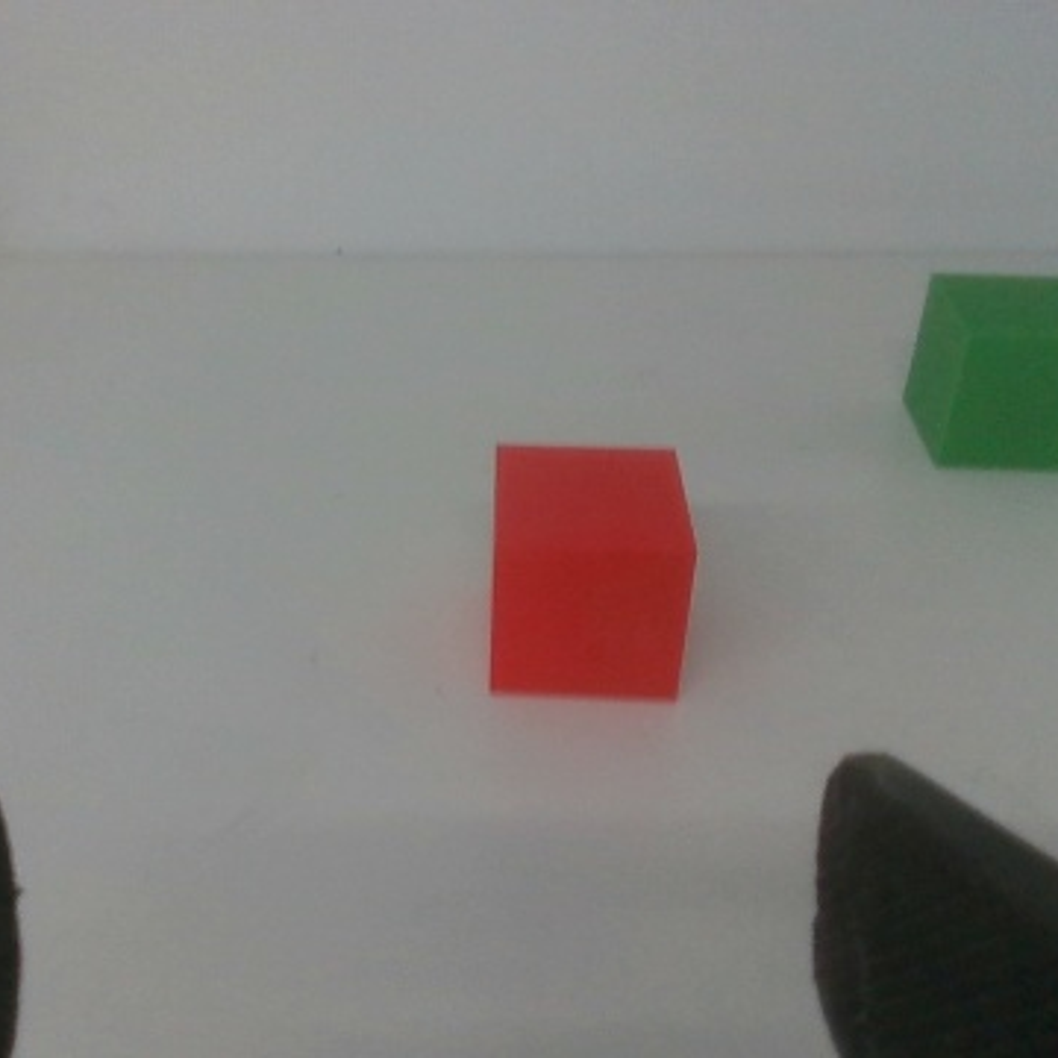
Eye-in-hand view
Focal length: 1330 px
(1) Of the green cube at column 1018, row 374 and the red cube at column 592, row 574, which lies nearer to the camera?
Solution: The red cube.
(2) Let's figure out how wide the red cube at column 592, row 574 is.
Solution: 52 mm.
